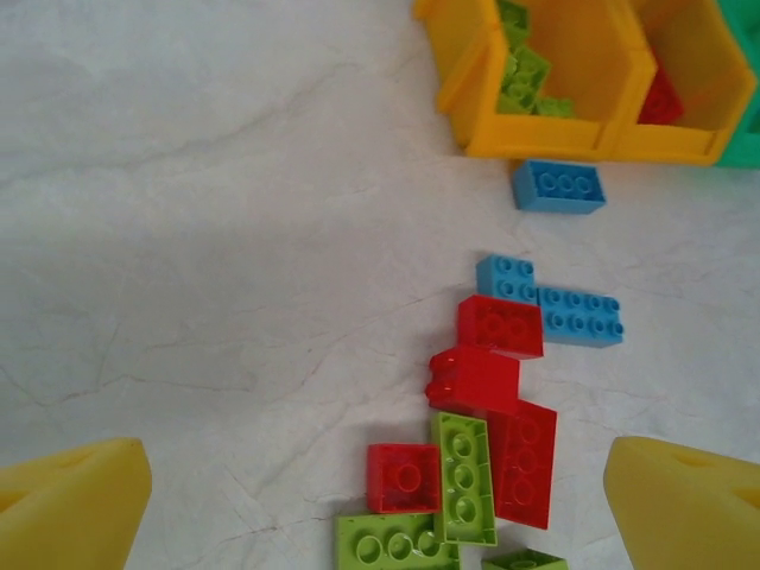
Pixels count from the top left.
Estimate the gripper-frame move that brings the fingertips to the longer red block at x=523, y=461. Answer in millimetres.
right: 82, then down: 127, then forward: 120
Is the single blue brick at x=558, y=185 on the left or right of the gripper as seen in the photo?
right
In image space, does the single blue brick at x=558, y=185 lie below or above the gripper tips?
Above.
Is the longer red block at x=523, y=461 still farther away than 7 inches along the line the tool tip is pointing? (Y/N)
N.
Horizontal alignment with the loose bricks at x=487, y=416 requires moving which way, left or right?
right
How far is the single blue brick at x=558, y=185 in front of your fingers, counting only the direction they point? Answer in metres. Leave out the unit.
0.262
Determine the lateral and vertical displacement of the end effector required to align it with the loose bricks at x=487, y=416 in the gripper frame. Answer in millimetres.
right: 64, then down: 109
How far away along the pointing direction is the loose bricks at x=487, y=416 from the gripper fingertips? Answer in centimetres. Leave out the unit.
13.6
